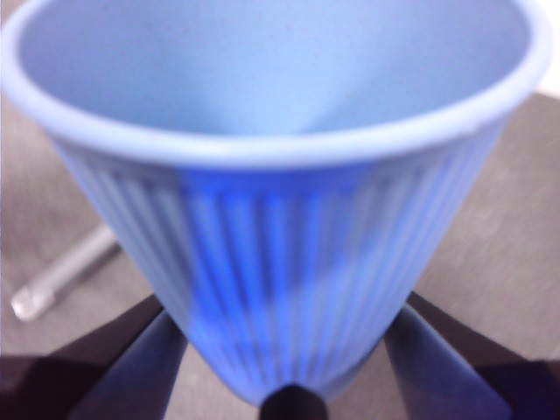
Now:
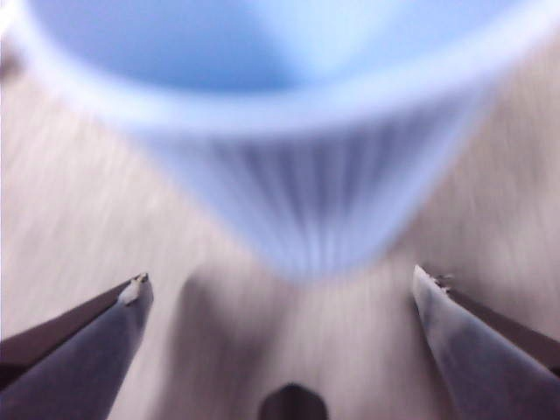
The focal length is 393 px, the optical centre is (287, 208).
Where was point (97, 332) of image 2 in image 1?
on the gripper
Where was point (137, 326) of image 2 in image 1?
on the gripper
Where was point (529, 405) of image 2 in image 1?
on the gripper
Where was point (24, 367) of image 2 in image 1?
on the gripper
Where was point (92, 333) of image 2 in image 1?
on the gripper
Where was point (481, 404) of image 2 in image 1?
on the gripper
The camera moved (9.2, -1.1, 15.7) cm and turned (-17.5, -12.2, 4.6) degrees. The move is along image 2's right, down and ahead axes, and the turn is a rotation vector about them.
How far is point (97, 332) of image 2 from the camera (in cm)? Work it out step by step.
Match in image 1: it moves with the camera, so can't triangulate
Depth by eye: about 8.7 cm
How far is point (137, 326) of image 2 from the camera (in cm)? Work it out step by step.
Match in image 1: it moves with the camera, so can't triangulate
Depth by eye: about 9.2 cm
